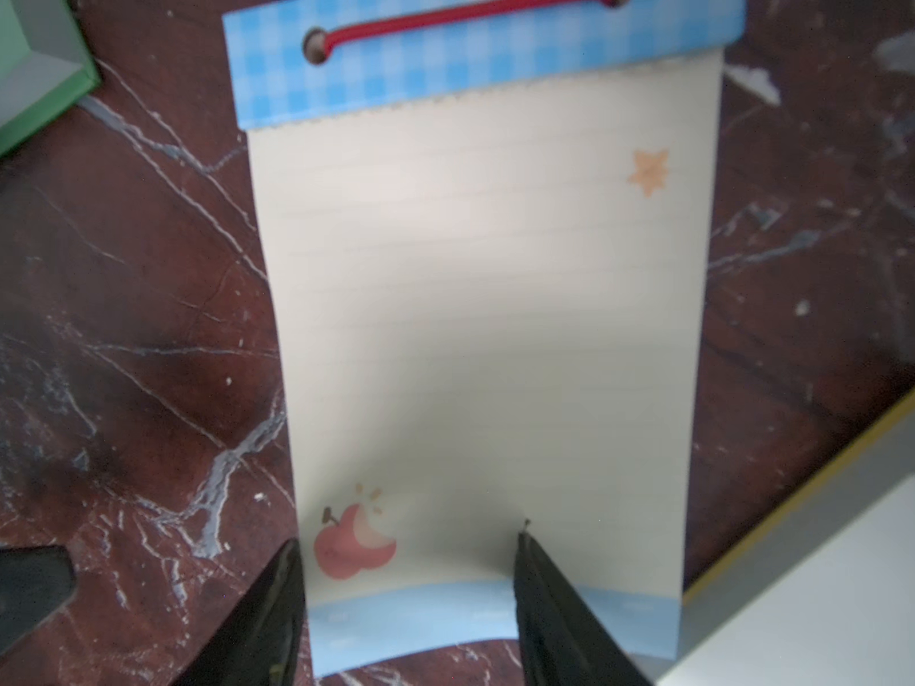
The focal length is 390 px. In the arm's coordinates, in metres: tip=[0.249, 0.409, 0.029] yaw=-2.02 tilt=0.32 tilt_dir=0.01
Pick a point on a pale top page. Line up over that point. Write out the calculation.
Pale top page: at (485, 232)
Going straight down, the gripper lands at: (410, 548)
Error right in the picture ≈ 0.015 m
Error up in the picture ≈ 0.073 m
Picture right, in the arm's axes = (cos(yaw), sin(yaw)) = (cos(-2.02), sin(-2.02)) = (-0.434, -0.901)
Picture up, in the arm's axes = (-sin(yaw), cos(yaw)) = (0.901, -0.434)
Move = error right × picture right + error up × picture up = 0.015 × (-0.434, -0.901) + 0.073 × (0.901, -0.434) = (0.059, -0.045) m
Target = tip + move = (0.249, 0.409) + (0.059, -0.045) = (0.308, 0.364) m
Distance to move = √(0.059² + (-0.045)²) = 0.074 m
Already lined up (within 0.02 m)? 0.074 ≥ 0.02, so no
